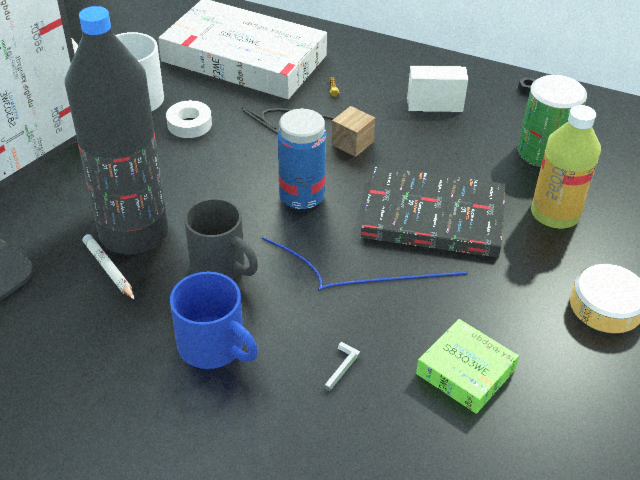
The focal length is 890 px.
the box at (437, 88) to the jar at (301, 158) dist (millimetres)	300
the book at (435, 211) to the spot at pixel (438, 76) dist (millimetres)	250
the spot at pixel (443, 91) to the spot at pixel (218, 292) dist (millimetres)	503
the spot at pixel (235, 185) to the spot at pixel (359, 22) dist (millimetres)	656
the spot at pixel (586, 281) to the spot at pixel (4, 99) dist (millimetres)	705
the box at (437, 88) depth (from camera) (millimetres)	1298
